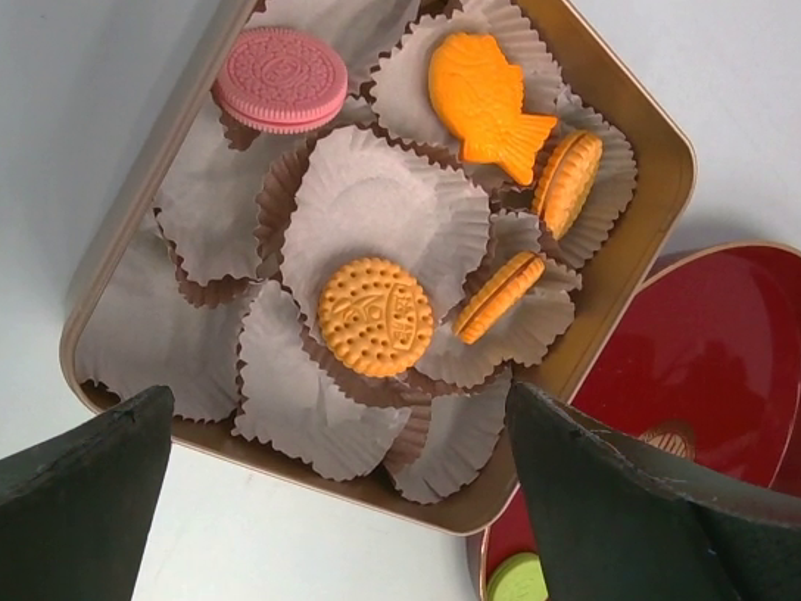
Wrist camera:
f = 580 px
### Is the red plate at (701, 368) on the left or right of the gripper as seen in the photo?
right

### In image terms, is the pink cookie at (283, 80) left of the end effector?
yes

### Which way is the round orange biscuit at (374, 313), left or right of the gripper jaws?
right

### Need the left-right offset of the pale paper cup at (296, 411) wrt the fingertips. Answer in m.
0.017 m left

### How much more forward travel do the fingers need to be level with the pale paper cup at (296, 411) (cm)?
4.0 cm

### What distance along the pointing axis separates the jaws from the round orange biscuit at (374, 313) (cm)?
6.8 cm

